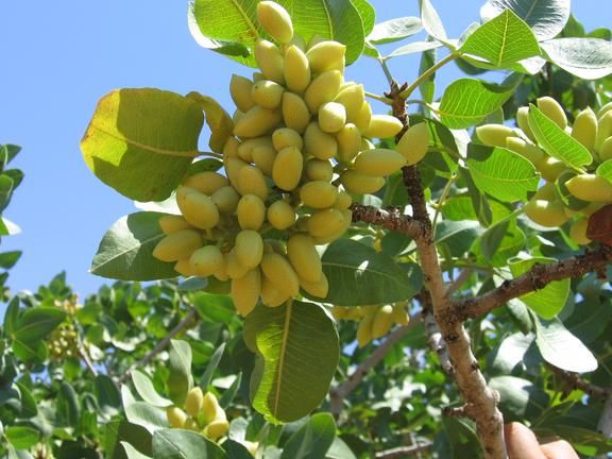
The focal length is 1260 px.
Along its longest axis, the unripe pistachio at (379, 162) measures 2.1 cm.
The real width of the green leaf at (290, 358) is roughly 4.1 cm.
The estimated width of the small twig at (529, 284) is 0.8 cm.
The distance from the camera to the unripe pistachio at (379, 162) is 52.9 cm.
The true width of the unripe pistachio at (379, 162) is 1.1 cm.
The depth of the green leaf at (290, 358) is 57.7 cm.
